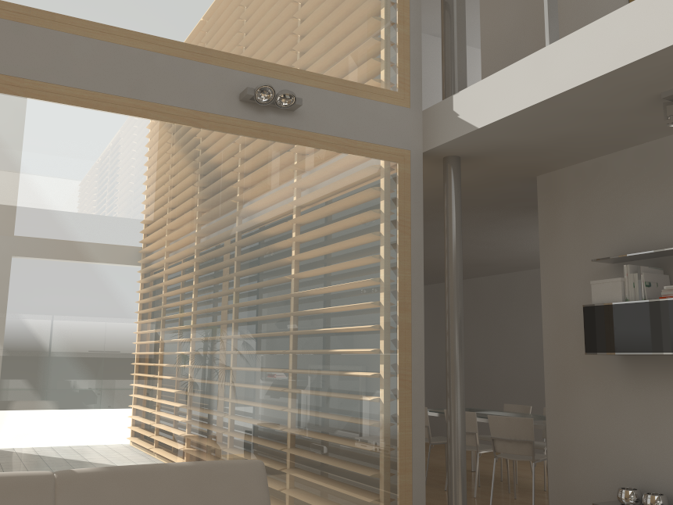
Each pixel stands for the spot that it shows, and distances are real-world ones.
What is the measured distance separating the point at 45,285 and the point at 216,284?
91cm

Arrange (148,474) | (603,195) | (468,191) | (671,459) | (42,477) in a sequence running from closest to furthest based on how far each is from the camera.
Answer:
(42,477) → (148,474) → (671,459) → (603,195) → (468,191)

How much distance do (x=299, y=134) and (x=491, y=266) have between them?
6.51m

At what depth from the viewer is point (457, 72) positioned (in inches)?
180

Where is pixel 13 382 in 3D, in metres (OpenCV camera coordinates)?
(-1.57, 0.63, 3.35)

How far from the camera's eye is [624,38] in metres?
3.34

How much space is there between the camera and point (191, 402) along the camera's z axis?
376 cm

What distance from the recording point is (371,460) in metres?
4.25

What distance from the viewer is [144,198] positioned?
3781mm

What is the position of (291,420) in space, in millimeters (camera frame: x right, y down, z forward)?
(-259, 971, 4033)

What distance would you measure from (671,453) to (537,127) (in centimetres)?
209

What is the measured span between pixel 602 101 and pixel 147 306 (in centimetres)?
271

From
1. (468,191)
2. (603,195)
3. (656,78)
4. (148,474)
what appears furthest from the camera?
(468,191)

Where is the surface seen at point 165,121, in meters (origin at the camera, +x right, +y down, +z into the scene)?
(-0.97, -0.74, 3.89)

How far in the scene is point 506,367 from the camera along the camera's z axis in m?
10.9

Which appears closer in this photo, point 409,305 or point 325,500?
point 325,500

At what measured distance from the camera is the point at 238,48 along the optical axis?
4174mm

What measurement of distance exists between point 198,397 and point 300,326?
2.40ft

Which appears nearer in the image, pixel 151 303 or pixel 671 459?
pixel 151 303

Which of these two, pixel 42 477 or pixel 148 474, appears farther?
pixel 148 474

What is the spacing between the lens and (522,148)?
464 cm

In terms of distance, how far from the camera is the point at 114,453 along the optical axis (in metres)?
3.54

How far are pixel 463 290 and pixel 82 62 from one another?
358 inches
